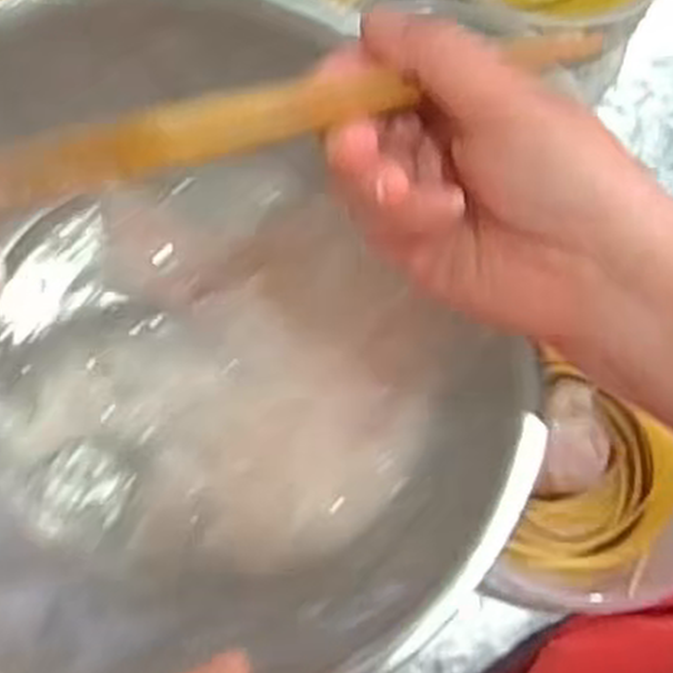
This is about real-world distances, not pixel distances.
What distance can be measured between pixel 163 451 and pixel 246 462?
0.042m

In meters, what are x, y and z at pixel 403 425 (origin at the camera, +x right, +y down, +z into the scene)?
(0.029, 0.039, 0.473)

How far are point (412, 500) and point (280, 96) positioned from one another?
0.678ft

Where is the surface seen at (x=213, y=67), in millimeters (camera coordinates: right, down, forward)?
(-53, -115, 446)

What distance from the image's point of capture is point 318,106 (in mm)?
314

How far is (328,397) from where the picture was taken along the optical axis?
484mm

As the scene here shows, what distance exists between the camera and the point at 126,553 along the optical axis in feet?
1.556

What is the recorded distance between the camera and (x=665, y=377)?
32.4cm

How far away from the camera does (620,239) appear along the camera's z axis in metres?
0.314

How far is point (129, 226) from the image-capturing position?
0.484m

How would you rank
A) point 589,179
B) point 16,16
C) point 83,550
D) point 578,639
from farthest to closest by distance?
point 578,639
point 83,550
point 16,16
point 589,179

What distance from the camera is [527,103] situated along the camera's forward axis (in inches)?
12.62

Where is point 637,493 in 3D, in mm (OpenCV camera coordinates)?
(165, 86, 597)

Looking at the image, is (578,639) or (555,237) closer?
(555,237)

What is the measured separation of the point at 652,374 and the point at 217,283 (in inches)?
8.90

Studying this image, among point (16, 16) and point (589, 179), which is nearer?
point (589, 179)

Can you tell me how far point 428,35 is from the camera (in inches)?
12.93

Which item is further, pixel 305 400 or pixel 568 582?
pixel 568 582

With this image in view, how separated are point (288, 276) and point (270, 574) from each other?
0.131 metres

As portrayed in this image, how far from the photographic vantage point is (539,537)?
0.581m

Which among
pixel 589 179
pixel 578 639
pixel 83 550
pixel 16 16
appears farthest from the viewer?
pixel 578 639

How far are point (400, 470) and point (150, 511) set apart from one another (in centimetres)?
11.3

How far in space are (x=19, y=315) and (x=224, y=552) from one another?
139 mm
